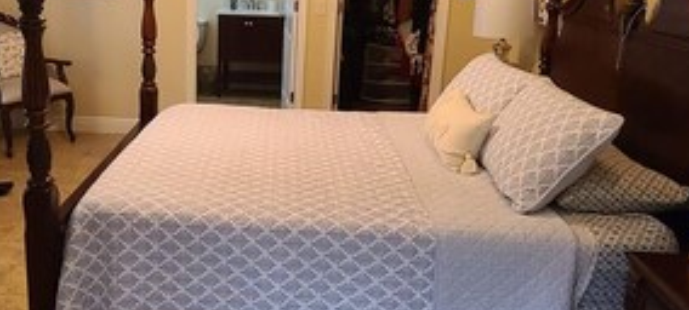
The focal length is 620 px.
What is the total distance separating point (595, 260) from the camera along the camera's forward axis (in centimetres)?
204

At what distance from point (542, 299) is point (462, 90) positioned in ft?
3.85

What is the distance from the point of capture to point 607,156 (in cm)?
234

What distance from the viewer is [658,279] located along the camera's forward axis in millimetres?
1767

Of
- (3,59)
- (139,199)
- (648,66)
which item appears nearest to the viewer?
(139,199)

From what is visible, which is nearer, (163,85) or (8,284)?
(8,284)

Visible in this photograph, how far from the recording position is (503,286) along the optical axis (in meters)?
2.02

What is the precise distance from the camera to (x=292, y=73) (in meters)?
4.78

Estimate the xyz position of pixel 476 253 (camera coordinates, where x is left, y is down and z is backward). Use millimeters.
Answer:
(-383, 288, -1995)

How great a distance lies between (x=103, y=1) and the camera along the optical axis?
4444mm

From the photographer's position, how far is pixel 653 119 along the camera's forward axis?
242 centimetres

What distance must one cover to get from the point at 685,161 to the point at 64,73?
3988 mm

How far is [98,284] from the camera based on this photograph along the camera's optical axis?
1.96m

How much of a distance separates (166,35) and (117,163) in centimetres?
250

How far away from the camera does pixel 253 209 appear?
201cm

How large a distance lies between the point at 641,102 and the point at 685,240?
547 mm

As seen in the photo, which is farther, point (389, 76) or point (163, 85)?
point (389, 76)

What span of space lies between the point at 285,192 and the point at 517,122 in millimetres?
888

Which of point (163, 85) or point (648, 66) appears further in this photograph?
point (163, 85)

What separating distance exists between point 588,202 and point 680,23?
707 mm

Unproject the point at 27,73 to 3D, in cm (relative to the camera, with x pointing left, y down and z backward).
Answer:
(100, -25, -181)

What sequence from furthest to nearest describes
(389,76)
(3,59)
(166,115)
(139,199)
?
(389,76)
(3,59)
(166,115)
(139,199)

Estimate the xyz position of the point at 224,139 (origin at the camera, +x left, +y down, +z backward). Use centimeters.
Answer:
(54, -7, -270)
